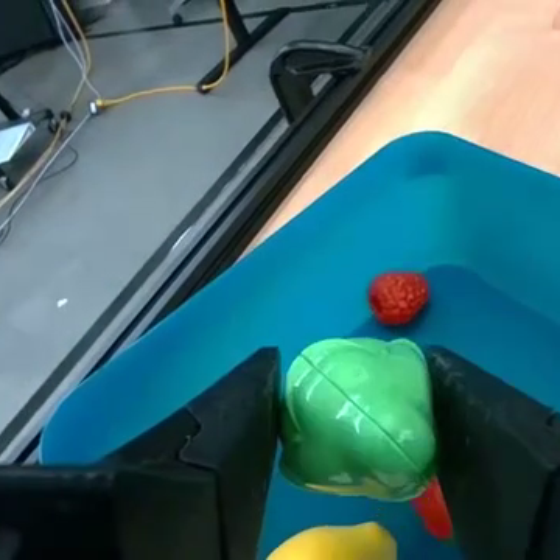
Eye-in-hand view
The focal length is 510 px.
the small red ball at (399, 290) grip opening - 2.4 centimeters
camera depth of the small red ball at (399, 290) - 21.0 centimeters
